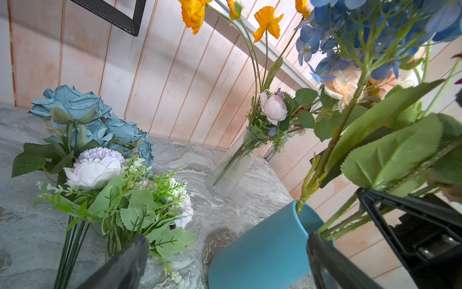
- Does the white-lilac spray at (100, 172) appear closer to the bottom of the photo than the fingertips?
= no
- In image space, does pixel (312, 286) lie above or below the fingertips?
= below
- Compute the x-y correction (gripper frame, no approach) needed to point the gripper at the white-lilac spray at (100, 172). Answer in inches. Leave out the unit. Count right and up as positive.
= [-5.9, -0.9]
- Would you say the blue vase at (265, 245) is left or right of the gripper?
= right
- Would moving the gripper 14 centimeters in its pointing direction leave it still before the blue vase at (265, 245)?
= no
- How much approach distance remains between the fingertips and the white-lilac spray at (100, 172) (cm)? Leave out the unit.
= 10.3
